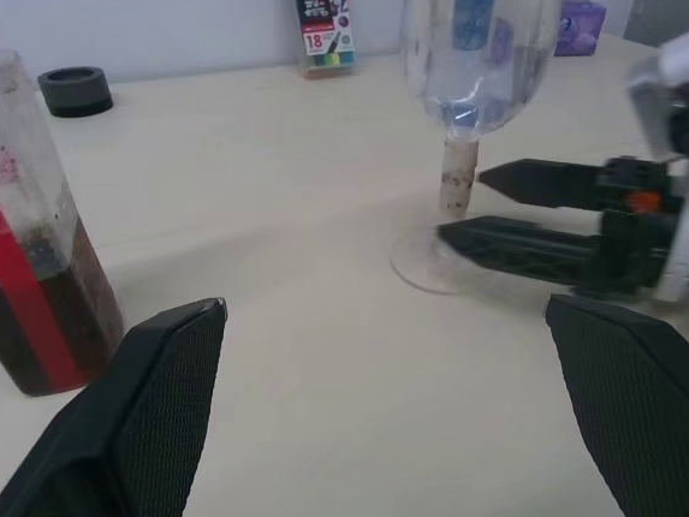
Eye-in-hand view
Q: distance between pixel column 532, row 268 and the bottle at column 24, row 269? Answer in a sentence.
The straight-line distance between pixel column 532, row 268 and the bottle at column 24, row 269 is 24.7 cm.
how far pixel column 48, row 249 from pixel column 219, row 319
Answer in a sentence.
Pixel column 48, row 249 and pixel column 219, row 319 sit about 14.7 cm from each other.
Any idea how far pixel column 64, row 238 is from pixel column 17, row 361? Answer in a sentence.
The direct distance between pixel column 64, row 238 and pixel column 17, row 361 works out to 6.7 cm.
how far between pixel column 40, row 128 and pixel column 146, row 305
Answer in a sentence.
distance from pixel column 40, row 128 to pixel column 146, row 305 is roughly 12.5 cm
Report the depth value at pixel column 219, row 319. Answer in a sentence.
From the lens, pixel column 219, row 319 is about 10.0 cm away.
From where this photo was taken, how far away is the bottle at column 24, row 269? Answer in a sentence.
The bottle at column 24, row 269 lies at roughly 20.3 cm from the camera.
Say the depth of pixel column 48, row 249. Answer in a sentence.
The range from the camera to pixel column 48, row 249 is 20.4 cm.
